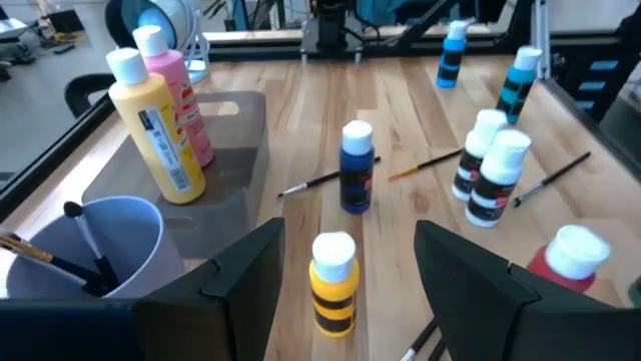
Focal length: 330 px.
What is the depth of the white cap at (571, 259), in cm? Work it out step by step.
Actual size ≈ 3.2 cm
Edge pixels: (561, 275), (591, 232)
Size in pixels = √((591 - 561)² + (275 - 232)²) = 52 px
Distance = focal length · actual size / size in pixels = 330 · 3.2 / 52 = 20.3 cm
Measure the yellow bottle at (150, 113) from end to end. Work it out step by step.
Actual size ≈ 16.4 cm
Edge pixels: (117, 50), (195, 198)
Size in pixels = √((195 - 117)² + (198 - 50)²) = 167 px
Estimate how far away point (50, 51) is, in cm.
327.5
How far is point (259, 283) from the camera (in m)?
0.076
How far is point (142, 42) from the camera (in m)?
0.320
